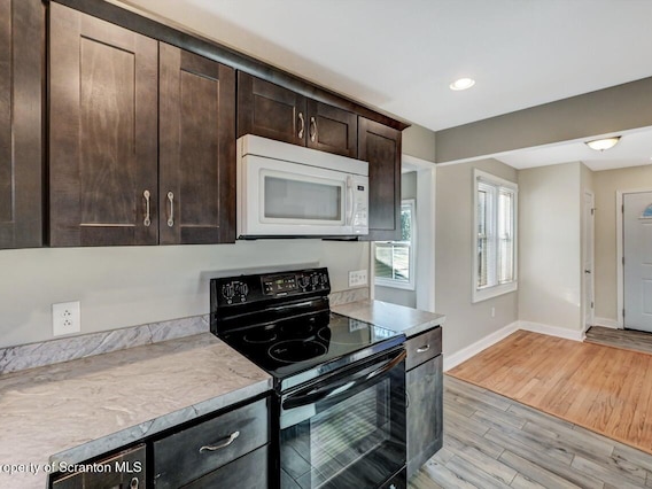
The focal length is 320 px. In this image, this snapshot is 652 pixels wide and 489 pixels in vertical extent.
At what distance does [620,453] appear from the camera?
225 cm

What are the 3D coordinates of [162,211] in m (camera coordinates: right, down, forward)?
(-0.66, -0.13, 1.26)

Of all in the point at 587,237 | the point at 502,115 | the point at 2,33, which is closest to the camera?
the point at 2,33

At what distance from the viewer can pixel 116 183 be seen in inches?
45.1

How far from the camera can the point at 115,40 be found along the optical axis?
3.72ft

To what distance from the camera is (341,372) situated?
1.39 metres

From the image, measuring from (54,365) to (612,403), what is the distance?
13.2 ft

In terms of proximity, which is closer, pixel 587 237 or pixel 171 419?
pixel 171 419

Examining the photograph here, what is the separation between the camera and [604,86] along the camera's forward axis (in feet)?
7.28

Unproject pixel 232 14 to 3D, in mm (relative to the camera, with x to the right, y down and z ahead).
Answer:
(-429, -1047, 1441)

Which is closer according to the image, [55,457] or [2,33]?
[55,457]

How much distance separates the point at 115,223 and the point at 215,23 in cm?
107

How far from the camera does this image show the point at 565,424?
2.58 metres

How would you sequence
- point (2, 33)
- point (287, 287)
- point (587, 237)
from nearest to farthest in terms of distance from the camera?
point (2, 33) → point (287, 287) → point (587, 237)

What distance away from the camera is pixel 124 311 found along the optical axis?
1.43 meters

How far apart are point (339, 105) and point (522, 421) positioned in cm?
276

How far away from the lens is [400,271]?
163 inches

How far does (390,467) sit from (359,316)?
793mm

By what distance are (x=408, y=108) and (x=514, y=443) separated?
259cm

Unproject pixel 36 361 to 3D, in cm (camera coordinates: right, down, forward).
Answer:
(-113, 45, 120)

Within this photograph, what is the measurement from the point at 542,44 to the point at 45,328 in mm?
2659

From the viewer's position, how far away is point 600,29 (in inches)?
62.9
